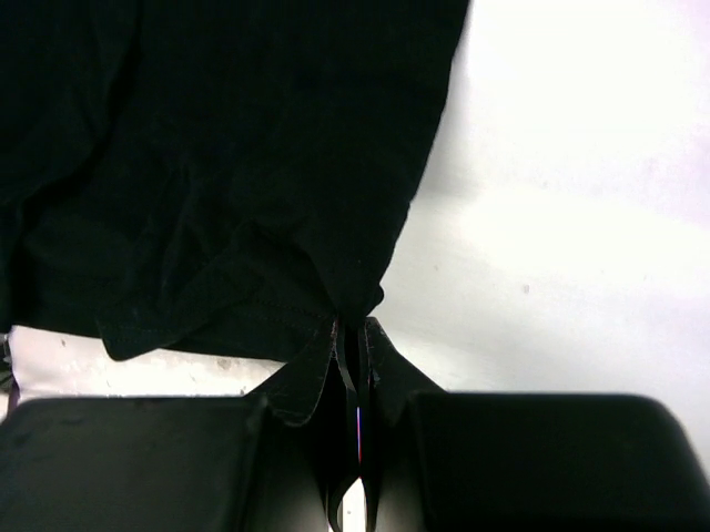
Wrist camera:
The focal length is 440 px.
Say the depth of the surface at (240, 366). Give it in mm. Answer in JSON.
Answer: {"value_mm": 324}
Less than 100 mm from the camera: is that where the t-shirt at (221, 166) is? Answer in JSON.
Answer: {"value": false}
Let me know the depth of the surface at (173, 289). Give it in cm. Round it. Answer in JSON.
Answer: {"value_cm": 27}
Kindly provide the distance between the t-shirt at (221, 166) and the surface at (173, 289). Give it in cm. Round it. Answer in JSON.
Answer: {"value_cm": 8}
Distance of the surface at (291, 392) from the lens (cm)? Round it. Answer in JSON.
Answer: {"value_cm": 8}
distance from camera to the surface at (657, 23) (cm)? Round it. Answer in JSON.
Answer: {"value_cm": 20}
